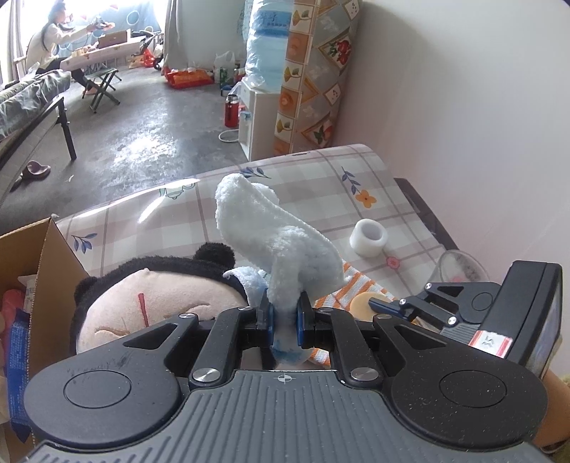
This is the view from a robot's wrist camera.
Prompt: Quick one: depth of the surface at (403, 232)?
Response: 0.37 meters

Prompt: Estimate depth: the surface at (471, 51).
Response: 0.34 meters

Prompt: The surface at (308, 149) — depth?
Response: 0.86 meters

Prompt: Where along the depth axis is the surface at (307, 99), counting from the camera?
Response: 0.73 meters

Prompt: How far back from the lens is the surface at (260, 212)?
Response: 0.14 meters

